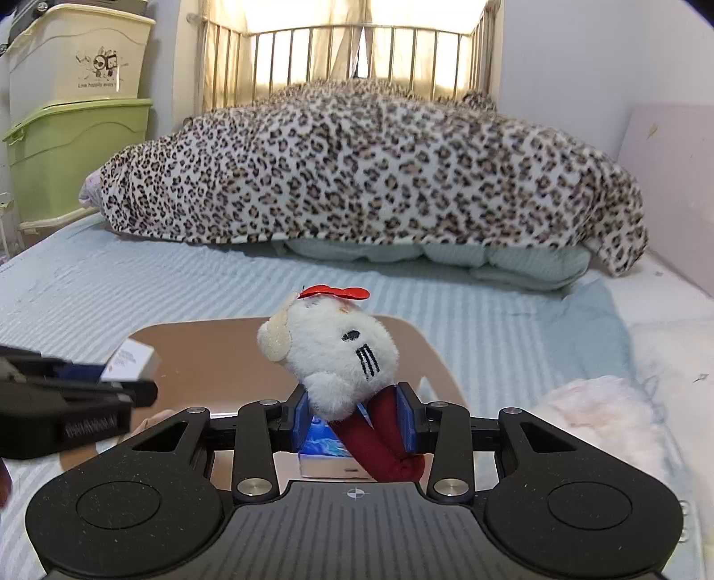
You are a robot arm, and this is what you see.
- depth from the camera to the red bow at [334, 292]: 6.0 in
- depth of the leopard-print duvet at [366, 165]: 22.9 in
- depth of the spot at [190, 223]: 28.1 in
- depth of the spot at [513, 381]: 16.2 in
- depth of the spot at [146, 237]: 31.5 in
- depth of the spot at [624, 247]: 20.9 in
